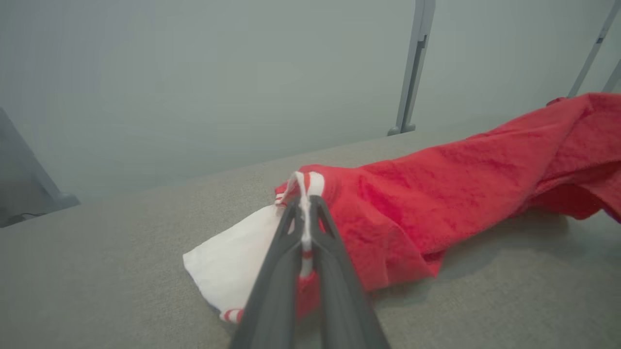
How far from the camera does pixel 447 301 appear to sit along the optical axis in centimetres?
17.5

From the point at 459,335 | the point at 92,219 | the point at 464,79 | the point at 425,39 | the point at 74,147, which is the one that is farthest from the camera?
the point at 464,79

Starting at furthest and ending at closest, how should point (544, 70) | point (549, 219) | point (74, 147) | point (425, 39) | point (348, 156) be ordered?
point (544, 70) → point (425, 39) → point (74, 147) → point (348, 156) → point (549, 219)

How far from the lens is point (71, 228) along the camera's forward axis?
25.6 centimetres

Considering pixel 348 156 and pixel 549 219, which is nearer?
pixel 549 219

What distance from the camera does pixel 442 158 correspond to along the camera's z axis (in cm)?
19.7

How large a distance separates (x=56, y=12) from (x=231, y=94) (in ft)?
1.093

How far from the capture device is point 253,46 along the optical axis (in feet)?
1.745

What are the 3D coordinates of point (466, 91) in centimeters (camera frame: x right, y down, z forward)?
(55.6, -33.6, 82.7)

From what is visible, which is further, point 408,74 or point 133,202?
point 408,74

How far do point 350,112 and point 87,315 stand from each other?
0.691 m

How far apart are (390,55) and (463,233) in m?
0.641

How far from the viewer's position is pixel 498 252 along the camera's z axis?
0.208m

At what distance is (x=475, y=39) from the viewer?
0.721 m

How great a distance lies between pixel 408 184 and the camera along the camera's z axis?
0.192m

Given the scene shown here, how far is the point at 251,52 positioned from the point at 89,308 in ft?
1.771

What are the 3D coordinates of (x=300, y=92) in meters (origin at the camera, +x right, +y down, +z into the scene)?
(-0.025, -0.247, 0.627)

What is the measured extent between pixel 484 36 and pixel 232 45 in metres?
0.774

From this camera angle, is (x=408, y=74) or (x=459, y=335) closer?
(x=459, y=335)

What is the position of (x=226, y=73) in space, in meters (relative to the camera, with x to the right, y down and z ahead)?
(-0.192, -0.259, 0.543)

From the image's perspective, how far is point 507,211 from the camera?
170mm

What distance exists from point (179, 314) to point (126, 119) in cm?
53.2

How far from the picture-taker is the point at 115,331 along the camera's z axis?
161mm
